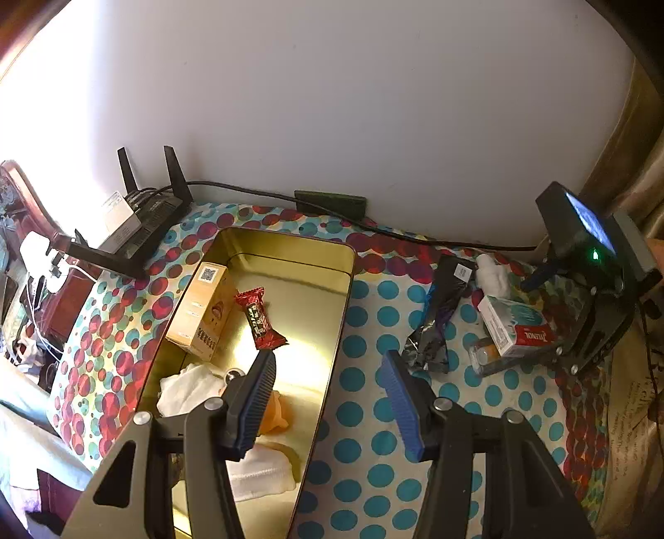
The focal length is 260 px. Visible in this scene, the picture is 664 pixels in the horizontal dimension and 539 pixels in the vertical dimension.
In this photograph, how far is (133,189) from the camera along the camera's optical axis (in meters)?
0.34

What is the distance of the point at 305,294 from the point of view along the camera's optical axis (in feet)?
0.90

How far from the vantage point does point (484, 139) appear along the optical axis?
0.671 feet

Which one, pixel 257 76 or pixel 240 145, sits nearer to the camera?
pixel 257 76

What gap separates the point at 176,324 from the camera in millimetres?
196

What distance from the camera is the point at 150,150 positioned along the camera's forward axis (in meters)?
0.30

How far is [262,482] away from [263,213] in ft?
1.05

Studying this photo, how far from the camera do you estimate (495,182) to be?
0.792 feet

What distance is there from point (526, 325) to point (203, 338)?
32.3cm

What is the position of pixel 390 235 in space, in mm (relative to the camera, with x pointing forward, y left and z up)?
(321, -82, 66)

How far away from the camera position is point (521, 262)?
11.92 inches

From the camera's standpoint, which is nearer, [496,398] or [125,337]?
[496,398]

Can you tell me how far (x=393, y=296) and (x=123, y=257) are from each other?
34.6cm

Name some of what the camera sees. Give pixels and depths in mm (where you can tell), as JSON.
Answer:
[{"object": "tan box", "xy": [203, 311], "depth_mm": 204}, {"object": "black router", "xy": [146, 224], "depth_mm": 297}, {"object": "black cable", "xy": [394, 236]}, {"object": "red candy bar", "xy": [259, 319], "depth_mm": 248}, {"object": "gold tin", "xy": [291, 249], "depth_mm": 273}, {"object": "small clear bottle", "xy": [486, 353]}]

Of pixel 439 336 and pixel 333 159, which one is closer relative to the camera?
pixel 439 336

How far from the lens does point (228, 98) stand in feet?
0.74

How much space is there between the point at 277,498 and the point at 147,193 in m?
0.44

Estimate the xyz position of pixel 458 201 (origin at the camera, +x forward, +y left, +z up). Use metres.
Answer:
(0.283, -0.167, 0.108)
